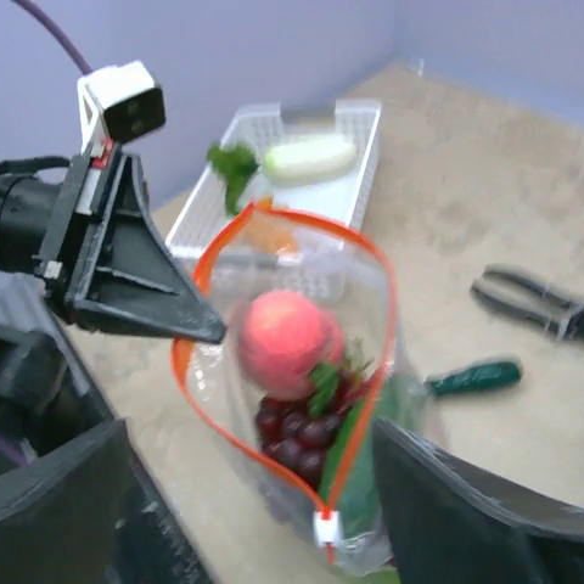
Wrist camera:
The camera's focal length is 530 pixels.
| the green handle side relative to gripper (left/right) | right |
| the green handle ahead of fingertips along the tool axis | 22.3 centimeters |
